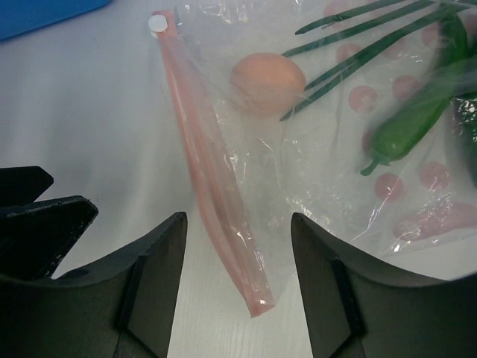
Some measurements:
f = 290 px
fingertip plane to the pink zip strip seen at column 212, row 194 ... 0.067m
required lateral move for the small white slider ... left
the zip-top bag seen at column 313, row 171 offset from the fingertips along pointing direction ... 0.083m
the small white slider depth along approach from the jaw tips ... 0.185m
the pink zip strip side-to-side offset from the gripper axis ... left by 0.022m
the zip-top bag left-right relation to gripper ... right
